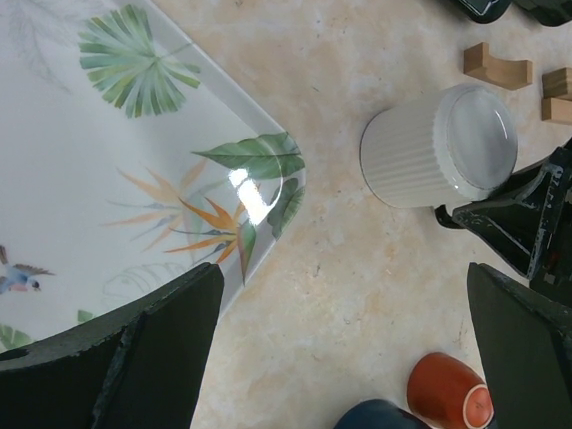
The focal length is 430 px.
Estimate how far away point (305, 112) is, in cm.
34.4
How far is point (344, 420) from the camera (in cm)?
35.2
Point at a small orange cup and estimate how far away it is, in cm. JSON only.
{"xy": [449, 399], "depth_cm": 35.9}
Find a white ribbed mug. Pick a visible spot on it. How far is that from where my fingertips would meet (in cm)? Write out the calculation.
Where the fingertips would meet: pixel (343, 275), depth ≈ 14.9 cm
White ribbed mug: pixel (440, 143), depth ≈ 29.9 cm
Ahead = object depth - fingertip depth = 29.9 - 14.9 = 15.0 cm
Right of the fingertips ≈ 6.7 cm
Down from the fingertips ≈ -7.2 cm
Distance = √(ahead² + right² + down²) = √(15.0² + 6.7² + (-7.2)²) = 17.9 cm
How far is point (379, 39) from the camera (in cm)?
38.3
